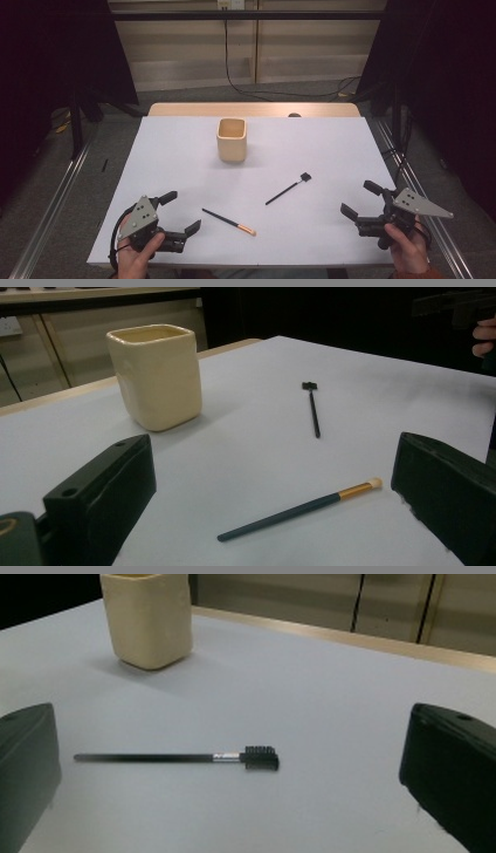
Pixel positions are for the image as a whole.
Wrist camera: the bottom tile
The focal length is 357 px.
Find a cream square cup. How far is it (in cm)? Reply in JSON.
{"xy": [148, 613], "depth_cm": 38.7}
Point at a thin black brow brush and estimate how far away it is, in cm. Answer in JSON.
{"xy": [179, 758], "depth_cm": 28.1}
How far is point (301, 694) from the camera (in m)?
0.357
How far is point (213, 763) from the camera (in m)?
0.277
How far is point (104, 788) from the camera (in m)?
0.261
